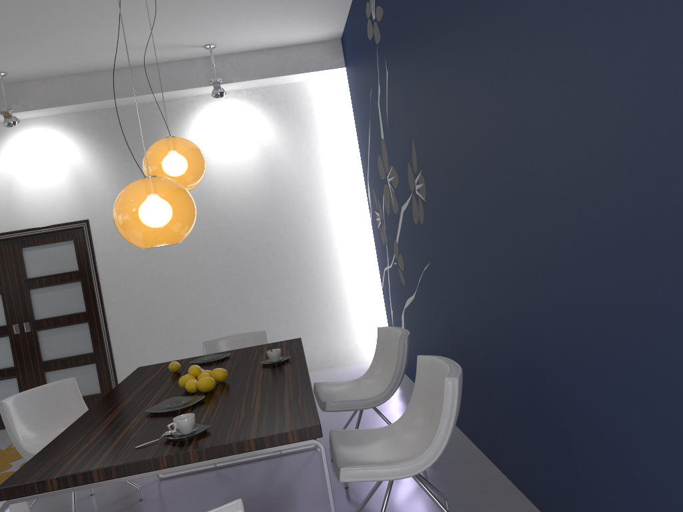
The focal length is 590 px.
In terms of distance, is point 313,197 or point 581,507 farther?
point 313,197

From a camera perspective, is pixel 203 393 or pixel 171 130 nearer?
pixel 203 393

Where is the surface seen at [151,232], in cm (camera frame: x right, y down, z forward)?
(-80, -10, 249)

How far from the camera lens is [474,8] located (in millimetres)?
2563

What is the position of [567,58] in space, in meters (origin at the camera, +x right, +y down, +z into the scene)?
(0.72, -0.63, 1.89)

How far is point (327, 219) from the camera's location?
659cm

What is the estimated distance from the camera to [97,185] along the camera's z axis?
6333mm

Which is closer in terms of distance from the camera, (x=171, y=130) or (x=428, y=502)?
(x=428, y=502)

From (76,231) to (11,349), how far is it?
1422 mm

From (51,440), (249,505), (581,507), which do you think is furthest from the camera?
(51,440)

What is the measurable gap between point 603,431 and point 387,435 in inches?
41.3

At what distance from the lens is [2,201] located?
6.24 meters

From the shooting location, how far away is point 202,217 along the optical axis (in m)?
6.45

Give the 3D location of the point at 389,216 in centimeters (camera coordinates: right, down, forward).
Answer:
(43, -35, 527)

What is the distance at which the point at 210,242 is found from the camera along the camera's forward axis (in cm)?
646

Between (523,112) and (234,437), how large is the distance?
1.63 metres

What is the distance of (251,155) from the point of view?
21.3ft

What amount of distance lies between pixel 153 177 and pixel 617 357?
1.95 metres

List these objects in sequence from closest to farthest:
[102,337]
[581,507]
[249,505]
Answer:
1. [581,507]
2. [249,505]
3. [102,337]

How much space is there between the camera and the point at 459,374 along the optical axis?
2447mm

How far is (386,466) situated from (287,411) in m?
0.46

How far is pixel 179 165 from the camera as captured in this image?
129 inches

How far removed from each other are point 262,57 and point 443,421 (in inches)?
191
